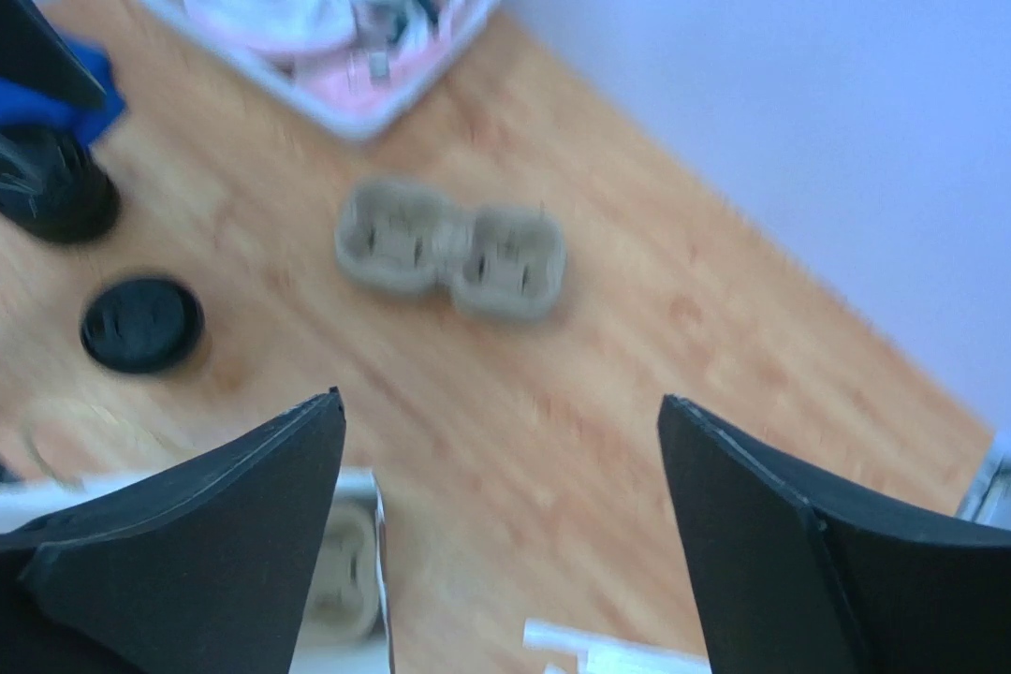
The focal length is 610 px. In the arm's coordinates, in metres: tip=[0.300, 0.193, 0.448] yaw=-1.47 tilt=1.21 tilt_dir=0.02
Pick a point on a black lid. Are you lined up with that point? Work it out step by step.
Black lid: pixel (142, 321)
Spot straight below the gripper: (415, 501)
Gap right in the picture ≈ -0.220 m
Gap up in the picture ≈ 0.128 m
Picture right, in the arm's axes = (cos(yaw), sin(yaw)) = (cos(-1.47), sin(-1.47)) = (0.101, -0.995)
Picture up, in the arm's axes = (-sin(yaw), cos(yaw)) = (0.995, 0.101)
Move = gap right * picture right + gap up * picture up = -0.220 * (0.101, -0.995) + 0.128 * (0.995, 0.101) = (0.105, 0.232) m
Target = tip + move = (0.300, 0.193) + (0.105, 0.232) = (0.405, 0.425) m
Length of the move = sqrt(0.105^2 + 0.232^2) = 0.255 m
Lined up (within 0.02 m)? 0.255 >= 0.02, so no
